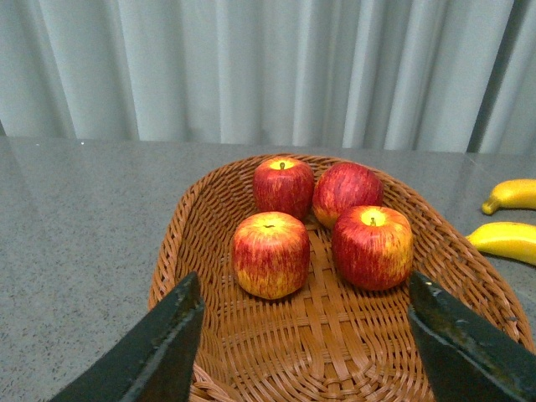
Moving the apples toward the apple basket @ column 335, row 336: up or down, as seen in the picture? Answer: down
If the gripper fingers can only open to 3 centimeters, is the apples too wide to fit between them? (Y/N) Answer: Y
